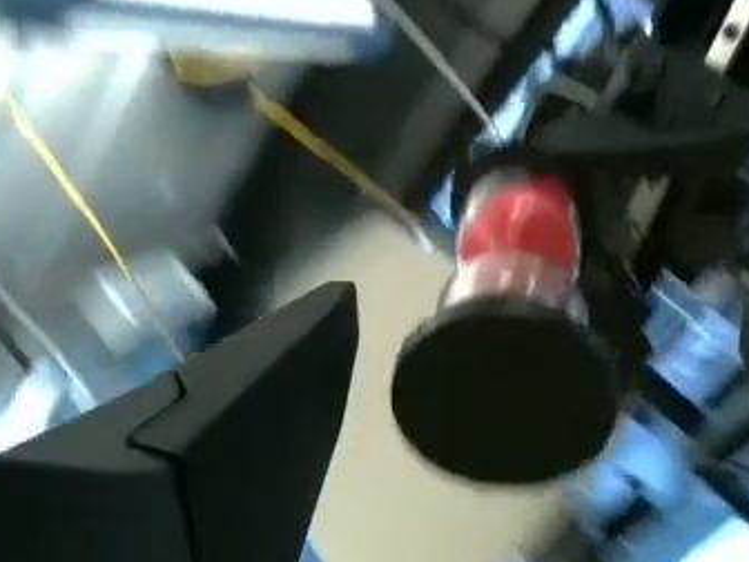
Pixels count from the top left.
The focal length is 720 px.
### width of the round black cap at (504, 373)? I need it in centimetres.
4.4 centimetres

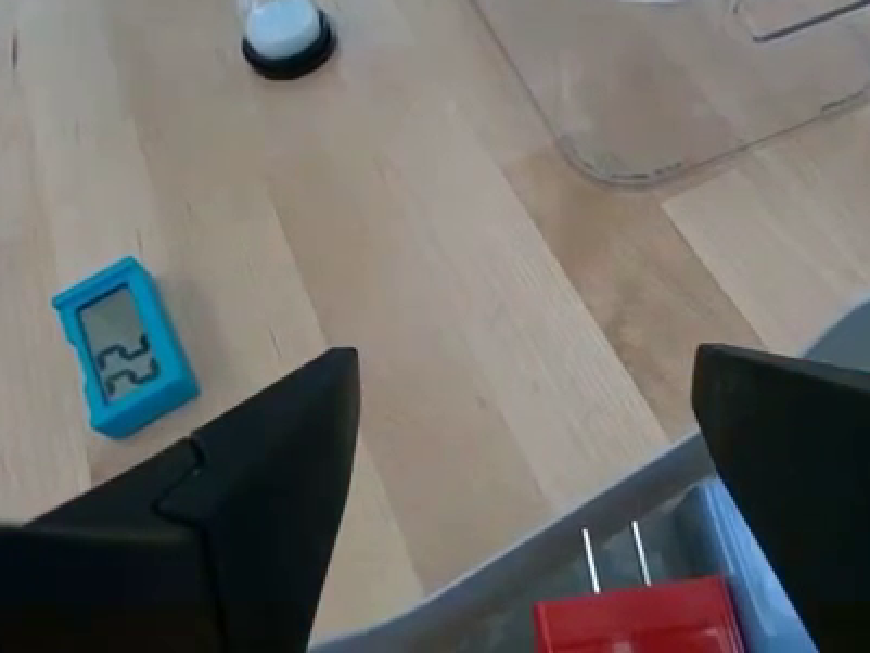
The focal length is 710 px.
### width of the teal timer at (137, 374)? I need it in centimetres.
3.6 centimetres

